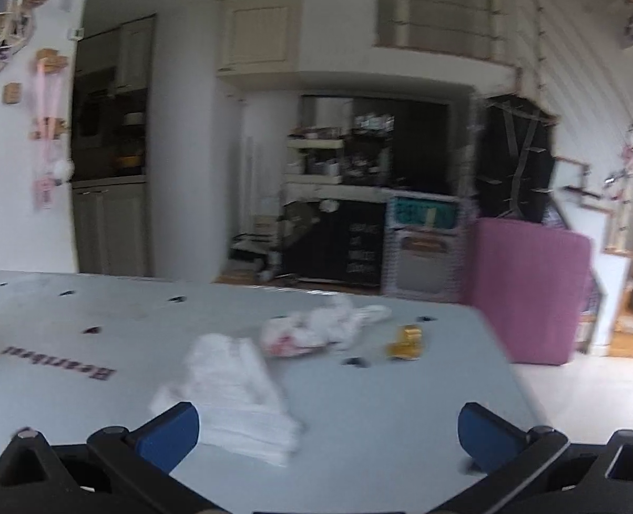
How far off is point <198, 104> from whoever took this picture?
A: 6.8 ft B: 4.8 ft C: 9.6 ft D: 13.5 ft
A: 6.8 ft
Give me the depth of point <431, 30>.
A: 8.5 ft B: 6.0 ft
B: 6.0 ft
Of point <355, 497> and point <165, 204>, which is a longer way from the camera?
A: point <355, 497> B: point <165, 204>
B: point <165, 204>
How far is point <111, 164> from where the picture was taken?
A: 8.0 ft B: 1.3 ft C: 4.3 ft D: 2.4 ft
A: 8.0 ft
